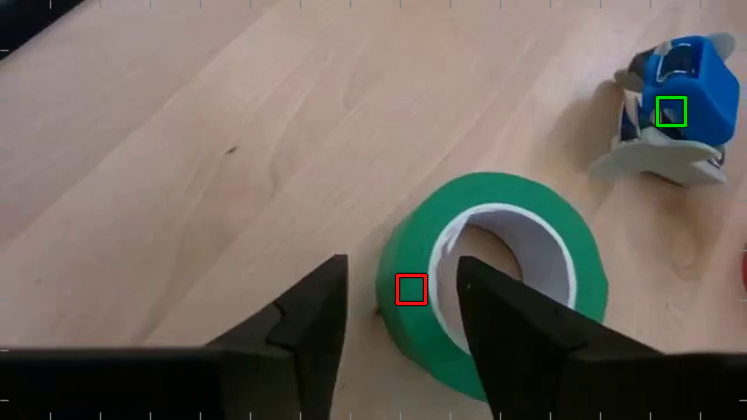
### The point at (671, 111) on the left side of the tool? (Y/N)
N

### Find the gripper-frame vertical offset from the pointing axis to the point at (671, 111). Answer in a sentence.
Go 1.7 inches up.

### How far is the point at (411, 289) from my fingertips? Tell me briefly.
0.6 inches in a straight line.

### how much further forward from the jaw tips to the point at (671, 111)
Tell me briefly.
1.0 inches or so.

